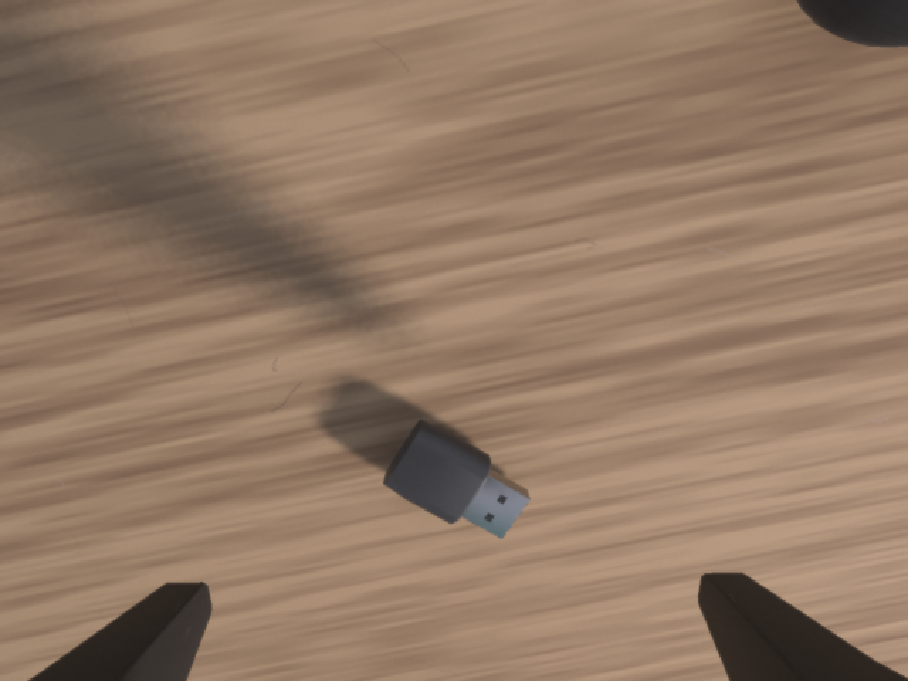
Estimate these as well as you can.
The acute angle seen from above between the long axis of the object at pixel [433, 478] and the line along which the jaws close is 33°.
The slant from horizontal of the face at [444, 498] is 0°.
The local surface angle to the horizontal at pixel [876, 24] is 88°.
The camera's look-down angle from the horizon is 76°.
